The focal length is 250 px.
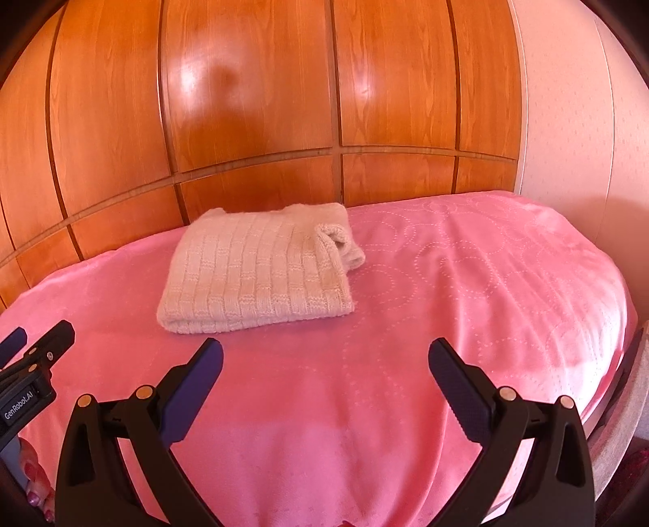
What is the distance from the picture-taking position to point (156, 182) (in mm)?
454

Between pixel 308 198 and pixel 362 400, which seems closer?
pixel 362 400

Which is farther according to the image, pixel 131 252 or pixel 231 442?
pixel 131 252

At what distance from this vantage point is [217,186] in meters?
0.506

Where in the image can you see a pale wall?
(575, 121)

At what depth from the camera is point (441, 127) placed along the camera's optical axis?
0.553 metres

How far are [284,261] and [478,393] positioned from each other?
11.31 inches

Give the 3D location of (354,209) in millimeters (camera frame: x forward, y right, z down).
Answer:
(531, 66, -140)

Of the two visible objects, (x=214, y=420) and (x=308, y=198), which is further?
(x=308, y=198)

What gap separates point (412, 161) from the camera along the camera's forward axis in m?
0.590

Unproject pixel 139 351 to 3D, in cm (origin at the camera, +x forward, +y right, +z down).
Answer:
(24.1, -23.4, 9.8)

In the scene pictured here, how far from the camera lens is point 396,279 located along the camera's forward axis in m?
0.330

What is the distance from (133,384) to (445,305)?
1.266 feet

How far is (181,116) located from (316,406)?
0.585 meters

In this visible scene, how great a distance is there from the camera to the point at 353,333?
0.903 feet

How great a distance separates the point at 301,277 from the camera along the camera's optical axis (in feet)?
1.000

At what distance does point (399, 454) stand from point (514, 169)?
1.003 metres

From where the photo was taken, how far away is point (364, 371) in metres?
0.234
